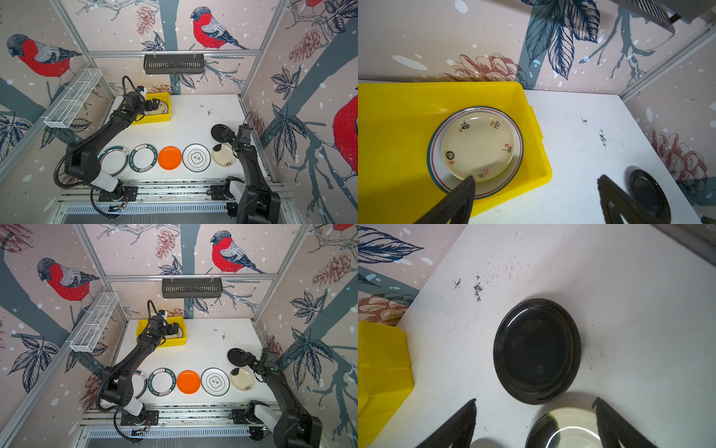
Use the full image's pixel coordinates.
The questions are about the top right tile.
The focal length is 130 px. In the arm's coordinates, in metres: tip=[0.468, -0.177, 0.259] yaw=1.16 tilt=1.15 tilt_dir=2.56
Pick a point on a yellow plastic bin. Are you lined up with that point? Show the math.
Yellow plastic bin: pixel (396, 116)
Going straight down, the gripper lands at: (503, 200)
Gap right in the picture ≈ -0.251 m
Gap up in the picture ≈ 0.150 m
Picture right, in the arm's axes = (cos(yaw), sin(yaw)) = (cos(1.16), sin(1.16)) = (0.399, 0.917)
Picture up, in the arm's axes = (-sin(yaw), cos(yaw)) = (-0.917, 0.399)
Move = gap right × picture right + gap up × picture up = -0.251 × (0.399, 0.917) + 0.150 × (-0.917, 0.399) = (-0.238, -0.170) m
New position = tip + move = (0.468, -0.177) + (-0.238, -0.170) = (0.230, -0.347) m
Length of the move = √((-0.238)² + (-0.170)²) = 0.292 m
Lined up (within 0.02 m)? 0.292 ≥ 0.02, so no
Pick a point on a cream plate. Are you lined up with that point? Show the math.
Cream plate: pixel (477, 143)
Going straight down, the gripper lands at: (503, 200)
Gap right in the picture ≈ -0.066 m
Gap up in the picture ≈ 0.109 m
Picture right, in the arm's axes = (cos(yaw), sin(yaw)) = (cos(1.16), sin(1.16)) = (0.399, 0.917)
Picture up, in the arm's axes = (-sin(yaw), cos(yaw)) = (-0.917, 0.399)
Move = gap right × picture right + gap up × picture up = -0.066 × (0.399, 0.917) + 0.109 × (-0.917, 0.399) = (-0.126, -0.017) m
New position = tip + move = (0.468, -0.177) + (-0.126, -0.017) = (0.342, -0.194) m
Length of the move = √((-0.126)² + (-0.017)²) = 0.127 m
Lined up (within 0.02 m)? 0.127 ≥ 0.02, so no
